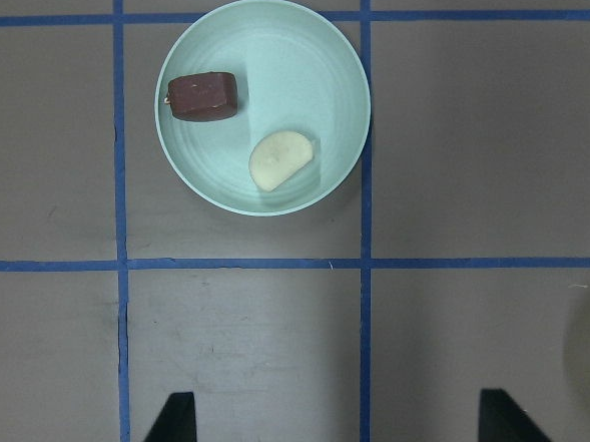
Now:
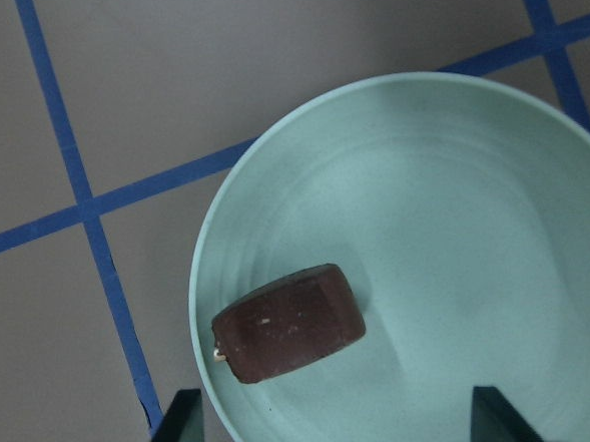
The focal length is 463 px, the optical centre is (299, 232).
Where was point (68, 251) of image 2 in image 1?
[99, 36]
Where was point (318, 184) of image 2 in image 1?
[240, 44]
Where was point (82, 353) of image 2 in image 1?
[90, 92]
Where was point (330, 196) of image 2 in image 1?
[243, 52]
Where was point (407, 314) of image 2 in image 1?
[262, 120]
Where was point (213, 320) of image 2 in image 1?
[170, 81]
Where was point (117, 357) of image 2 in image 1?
[109, 100]
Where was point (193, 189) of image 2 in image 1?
[177, 27]
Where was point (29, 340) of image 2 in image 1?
[61, 77]
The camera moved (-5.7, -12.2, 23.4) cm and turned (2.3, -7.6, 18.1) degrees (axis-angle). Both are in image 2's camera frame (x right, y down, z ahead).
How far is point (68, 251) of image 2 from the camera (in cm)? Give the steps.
Match in image 1: (99, 36)
Lens distortion: small
Without the rotation = (99, 36) rotated by (-2.3, 7.6, -18.1) degrees = (126, 124)
Disparity in y = 124 − 251 = -127 px
Pixels from centre = 124 − 232 = -108 px
Depth = (focal length × move down − pixels from centre × move ahead) / disparity = (463 × (-12.2) − (-108) × 23.4) / (-127) = (-5648.6 − (-2527.2)) / (-127) = -3121.4 / (-127) = 24.6 cm
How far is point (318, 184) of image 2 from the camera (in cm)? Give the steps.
Match in image 1: (240, 44)
Lens distortion: small
Without the rotation = (240, 44) rotated by (-2.3, 7.6, -18.1) degrees = (250, 85)
Disparity in y = 85 − 184 = -99 px
Pixels from centre = 85 − 232 = -147 px
Depth = (focal length × move down − pixels from centre × move ahead) / disparity = (463 × (-12.2) − (-147) × 23.4) / (-99) = (-5648.6 − (-3439.8)) / (-99) = -2208.8 / (-99) = 22.3 cm
